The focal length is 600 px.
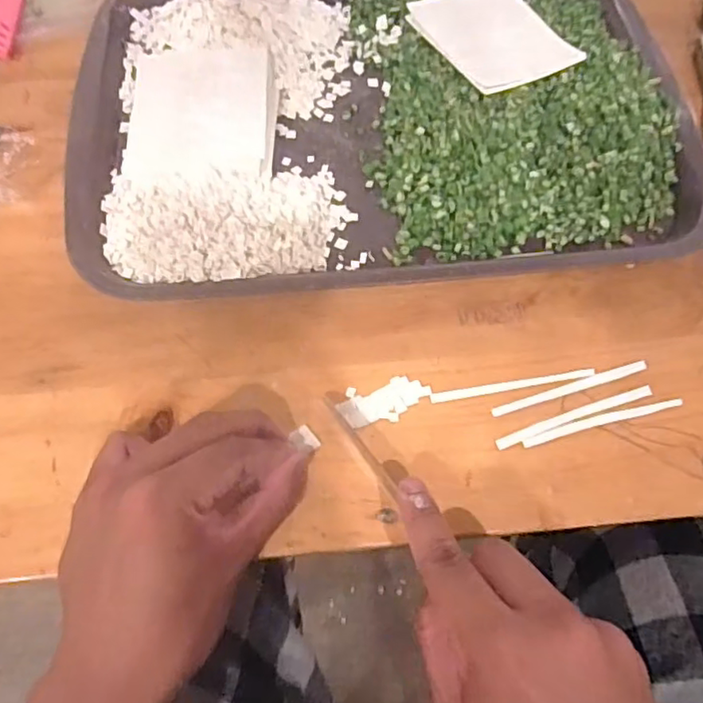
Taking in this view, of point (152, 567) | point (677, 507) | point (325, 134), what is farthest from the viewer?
point (325, 134)

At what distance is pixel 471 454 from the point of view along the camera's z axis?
0.34 meters

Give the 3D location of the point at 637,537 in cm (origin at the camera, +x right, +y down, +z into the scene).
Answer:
(20.8, 13.5, 45.6)

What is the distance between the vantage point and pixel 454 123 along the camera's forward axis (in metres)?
0.39

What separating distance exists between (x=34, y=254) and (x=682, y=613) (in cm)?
47.9

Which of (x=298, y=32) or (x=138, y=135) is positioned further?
(x=298, y=32)

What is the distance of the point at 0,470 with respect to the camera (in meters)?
0.33

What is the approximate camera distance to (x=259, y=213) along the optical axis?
36.3 centimetres

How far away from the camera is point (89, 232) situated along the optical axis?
1.219 ft

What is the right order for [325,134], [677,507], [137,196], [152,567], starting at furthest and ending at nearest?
[325,134] → [137,196] → [677,507] → [152,567]

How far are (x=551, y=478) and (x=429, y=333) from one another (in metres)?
0.10

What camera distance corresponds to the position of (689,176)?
403mm

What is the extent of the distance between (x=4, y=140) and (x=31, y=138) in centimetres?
1.8

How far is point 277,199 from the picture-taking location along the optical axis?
1.224ft

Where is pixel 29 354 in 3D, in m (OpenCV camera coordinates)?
(-0.190, 0.002, 0.352)

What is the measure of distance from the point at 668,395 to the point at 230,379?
25.2 centimetres

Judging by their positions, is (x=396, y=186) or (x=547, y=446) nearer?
(x=547, y=446)

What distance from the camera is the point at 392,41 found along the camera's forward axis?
1.474 feet

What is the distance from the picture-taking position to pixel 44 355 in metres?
0.35

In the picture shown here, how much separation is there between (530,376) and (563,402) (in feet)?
0.07

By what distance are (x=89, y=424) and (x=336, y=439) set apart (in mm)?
139

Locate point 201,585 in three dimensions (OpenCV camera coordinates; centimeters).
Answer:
(-6.5, 10.1, 26.8)
